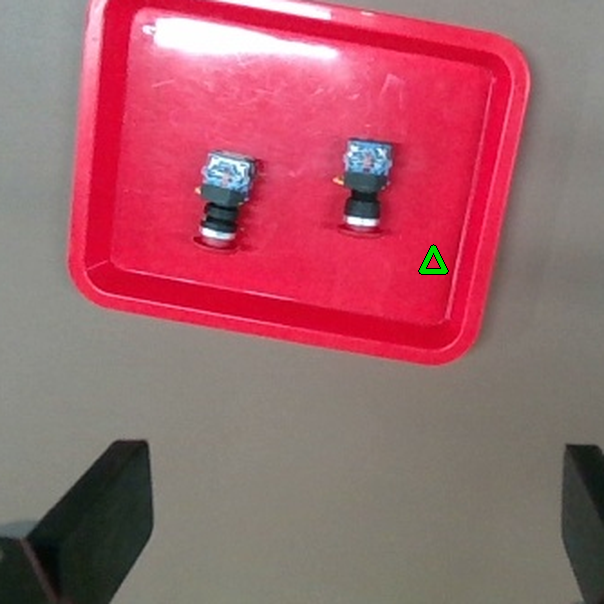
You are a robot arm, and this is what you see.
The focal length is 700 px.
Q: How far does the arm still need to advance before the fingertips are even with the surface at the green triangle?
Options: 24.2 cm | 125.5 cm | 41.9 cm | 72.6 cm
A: 41.9 cm
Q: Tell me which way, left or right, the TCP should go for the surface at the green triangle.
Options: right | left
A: right
